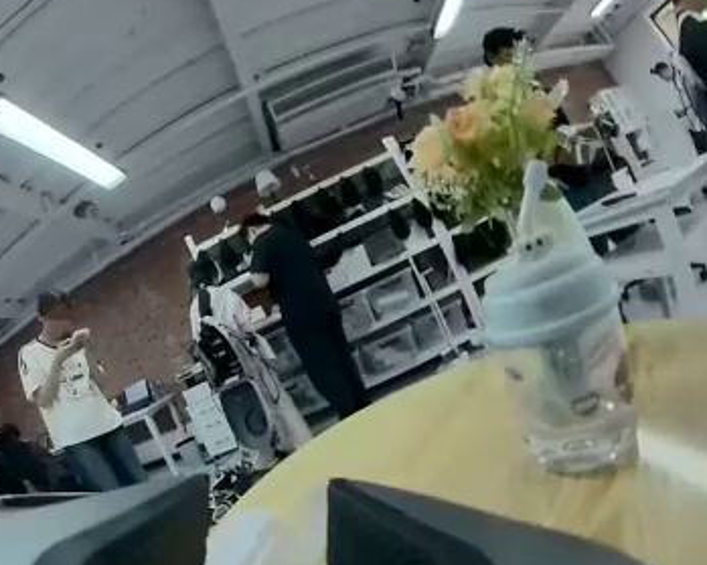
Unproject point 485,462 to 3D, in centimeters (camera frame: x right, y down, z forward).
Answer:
(13.6, 16.6, 26.6)

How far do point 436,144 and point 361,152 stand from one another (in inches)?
130.59

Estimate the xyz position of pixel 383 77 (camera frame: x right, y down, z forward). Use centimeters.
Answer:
(37.5, -197.3, 281.7)

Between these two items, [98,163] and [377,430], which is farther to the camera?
[98,163]

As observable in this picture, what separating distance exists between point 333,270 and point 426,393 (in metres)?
2.169

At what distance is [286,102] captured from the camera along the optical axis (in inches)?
100.49

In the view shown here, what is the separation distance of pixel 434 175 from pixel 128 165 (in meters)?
2.772

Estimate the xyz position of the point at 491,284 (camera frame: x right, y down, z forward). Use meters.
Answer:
(0.101, 0.000, 0.226)

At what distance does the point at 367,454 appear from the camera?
351 millimetres

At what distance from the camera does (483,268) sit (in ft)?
9.235

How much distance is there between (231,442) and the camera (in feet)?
8.121

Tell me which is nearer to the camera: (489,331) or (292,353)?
(489,331)

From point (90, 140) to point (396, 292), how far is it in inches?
109.52

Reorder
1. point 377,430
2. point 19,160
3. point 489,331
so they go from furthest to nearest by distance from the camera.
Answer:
point 19,160
point 377,430
point 489,331

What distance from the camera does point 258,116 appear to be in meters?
2.583

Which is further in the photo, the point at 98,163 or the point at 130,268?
the point at 130,268

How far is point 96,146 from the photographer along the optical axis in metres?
1.841

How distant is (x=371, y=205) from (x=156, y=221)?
2347 millimetres

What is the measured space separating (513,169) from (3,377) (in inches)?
227.37

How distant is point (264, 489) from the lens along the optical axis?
1.056 ft

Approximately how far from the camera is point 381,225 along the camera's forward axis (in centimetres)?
273.2

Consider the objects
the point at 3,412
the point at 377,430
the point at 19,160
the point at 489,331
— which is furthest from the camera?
the point at 3,412

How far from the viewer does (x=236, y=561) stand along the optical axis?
0.382 ft
